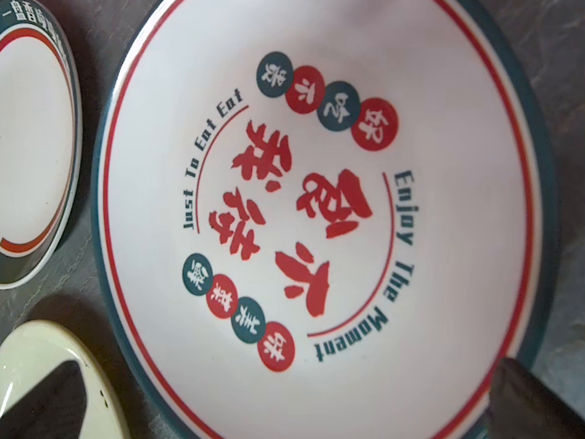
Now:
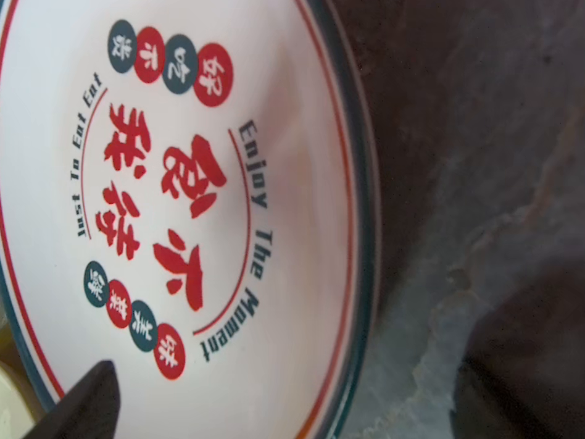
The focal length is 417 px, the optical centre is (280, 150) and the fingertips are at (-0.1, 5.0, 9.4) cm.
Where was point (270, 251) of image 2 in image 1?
[409, 281]
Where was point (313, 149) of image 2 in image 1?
[477, 207]
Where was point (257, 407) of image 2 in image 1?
[378, 409]
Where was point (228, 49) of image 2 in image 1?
[396, 107]
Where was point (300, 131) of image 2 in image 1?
[465, 192]
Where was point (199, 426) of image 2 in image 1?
[303, 415]
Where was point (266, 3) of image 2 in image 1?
[452, 82]
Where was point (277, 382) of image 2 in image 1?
[405, 391]
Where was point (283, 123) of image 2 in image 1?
[445, 180]
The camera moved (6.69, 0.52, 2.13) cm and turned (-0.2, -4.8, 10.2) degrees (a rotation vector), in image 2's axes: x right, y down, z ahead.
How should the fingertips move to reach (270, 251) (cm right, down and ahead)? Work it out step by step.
In image 1: (409, 281)
Lens distortion: small
Corrected for the turn = (409, 281) rotated by (0.2, 4.8, -10.2) degrees = (470, 255)
Shift in x = 470 − 270 = 200 px
Pixels from centre = 470 − 280 = 190 px
Depth = (focal length × move right − pixels from centre × move ahead) ÷ shift = (417 × 6.69 − 190 × 2.13) ÷ 200 = (2789.73 − 404.7) ÷ 200 = 2385.03 ÷ 200 = 11.9 cm
Right of the camera ≈ -0.3 cm
Down from the camera ≈ 2.7 cm
Offset = (right, down, depth) − fingertips = (-0.3, 2.7, 11.9) − (-0.1, 5.0, 9.4) = (-0.2, -2.3, 2.5) cm
Between the fingers? no
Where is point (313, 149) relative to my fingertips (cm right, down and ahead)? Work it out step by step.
In image 1: (477, 207)
Lens distortion: small
Corrected for the turn = (477, 207) rotated by (0.2, 4.8, -10.2) degrees = (529, 167)
Shift in x = 529 − 313 = 216 px
Pixels from centre = 529 − 280 = 249 px
Depth = (focal length × move right − pixels from centre × move ahead) ÷ shift = (417 × 6.69 − 249 × 2.13) ÷ 216 = (2789.73 − 530.37) ÷ 216 = 2259.36 ÷ 216 = 10.5 cm
Right of the camera = (x − centre x) × depth ÷ focal length = (313 − 280) × 10.5 ÷ 417 = 0.8 cm
Down from the camera = (y − centre y) × depth ÷ focal length = (149 − 150) × 10.5 ÷ 417 = 0.0 cm
Offset = (right, down, depth) − fingertips = (0.8, 0.0, 10.5) − (-0.1, 5.0, 9.4) = (0.9, -5.0, 1.1) cm
Between the fingers? no
